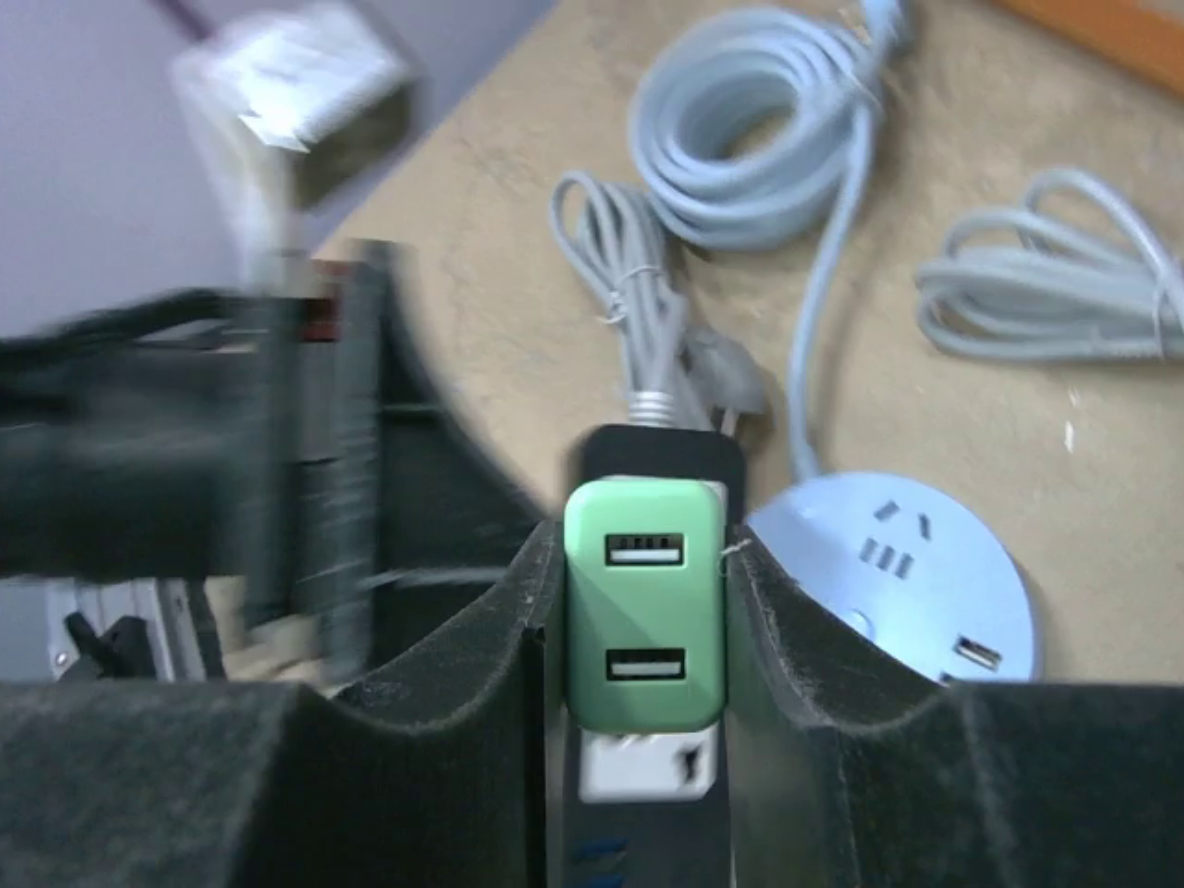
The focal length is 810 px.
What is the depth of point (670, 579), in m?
0.12
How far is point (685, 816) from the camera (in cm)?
20.2
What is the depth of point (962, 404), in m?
0.29
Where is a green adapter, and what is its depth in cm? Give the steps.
Pixel: (641, 522)
Opposite edges: (643, 478), (643, 731)
Span in pixels = 731 - 478 = 253 px
Actual span ≈ 3.9 cm
Depth = focal length × actual span / span in pixels = 810 × 3.9 / 253 = 12.5 cm
